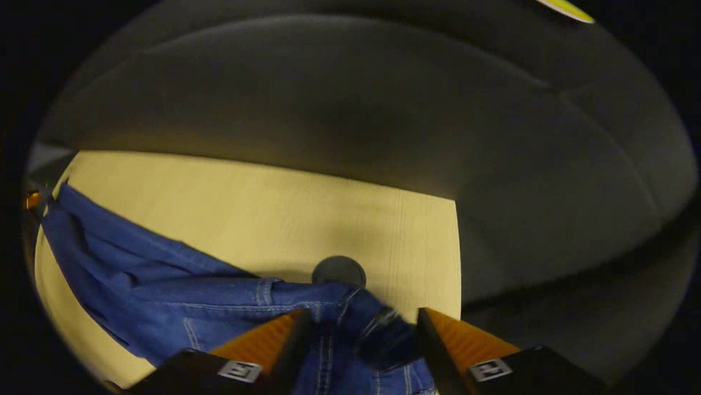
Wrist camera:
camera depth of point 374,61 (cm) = 13
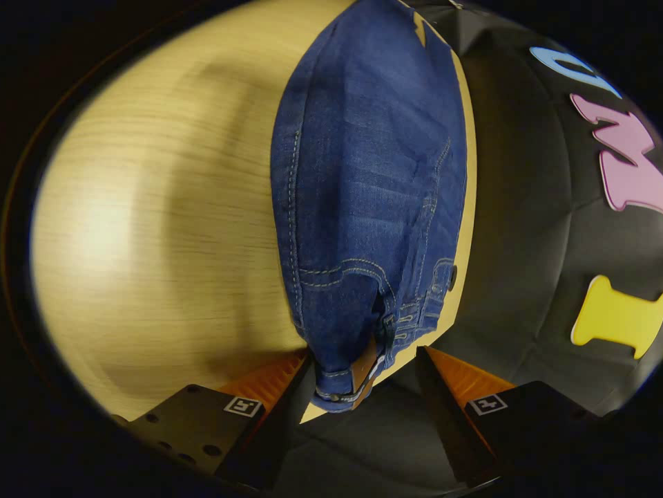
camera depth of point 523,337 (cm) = 32
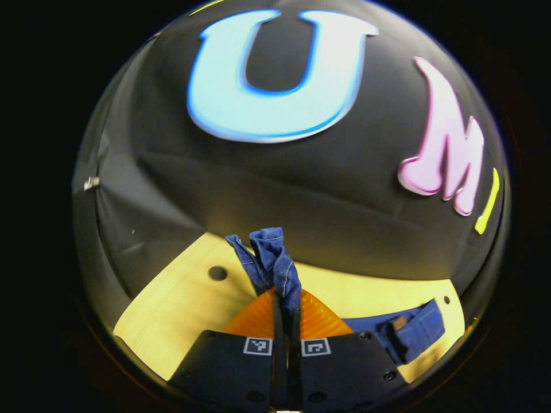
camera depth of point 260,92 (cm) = 25
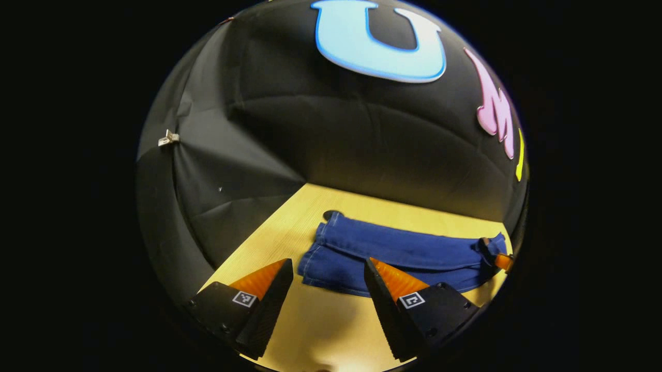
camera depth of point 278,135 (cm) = 38
